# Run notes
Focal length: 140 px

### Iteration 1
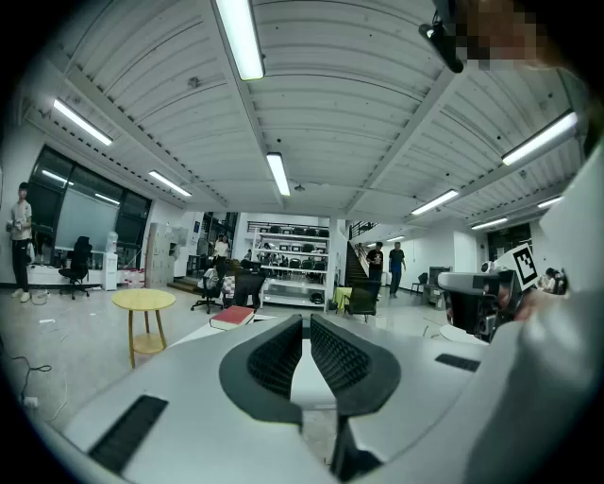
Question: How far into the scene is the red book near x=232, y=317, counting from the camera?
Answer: 73 centimeters

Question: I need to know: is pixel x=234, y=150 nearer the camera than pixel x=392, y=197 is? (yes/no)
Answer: yes


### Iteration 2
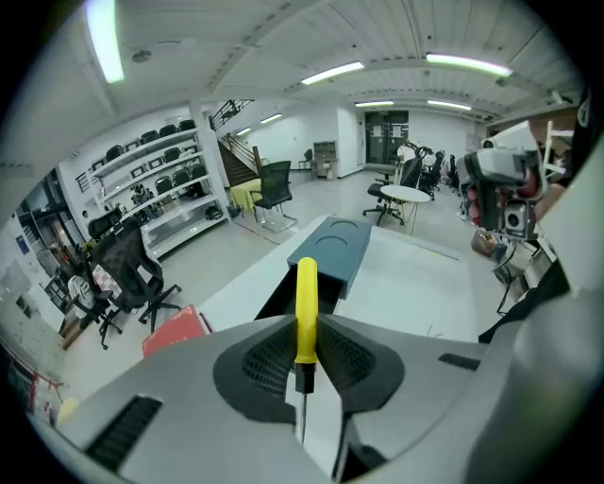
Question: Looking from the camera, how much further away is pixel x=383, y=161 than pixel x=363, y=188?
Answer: 170 centimeters

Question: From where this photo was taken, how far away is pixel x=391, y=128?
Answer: 431 centimeters

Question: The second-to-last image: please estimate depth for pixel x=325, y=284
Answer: 383 centimeters

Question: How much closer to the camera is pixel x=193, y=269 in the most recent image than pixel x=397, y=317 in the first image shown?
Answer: 114 centimeters

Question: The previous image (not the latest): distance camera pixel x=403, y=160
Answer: 185 centimeters

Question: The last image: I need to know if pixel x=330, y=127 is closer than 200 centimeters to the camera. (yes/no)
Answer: no

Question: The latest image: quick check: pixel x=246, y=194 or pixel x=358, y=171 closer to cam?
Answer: pixel x=246, y=194

